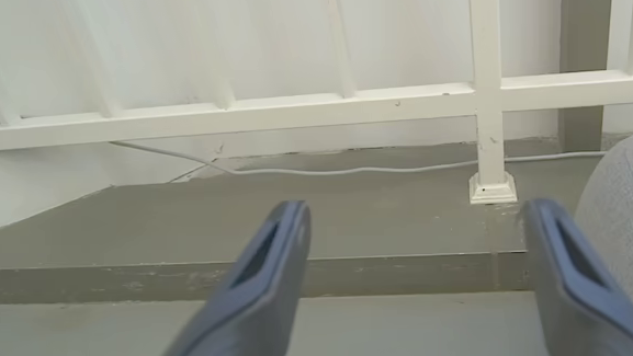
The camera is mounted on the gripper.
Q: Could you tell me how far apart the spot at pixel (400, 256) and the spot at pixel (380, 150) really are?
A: 0.310 meters
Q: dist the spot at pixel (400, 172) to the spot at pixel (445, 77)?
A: 0.199 meters
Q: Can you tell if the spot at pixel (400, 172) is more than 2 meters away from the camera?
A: No
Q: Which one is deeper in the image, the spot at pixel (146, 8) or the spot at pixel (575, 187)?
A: The spot at pixel (146, 8)
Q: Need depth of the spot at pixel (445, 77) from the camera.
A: 0.953 meters
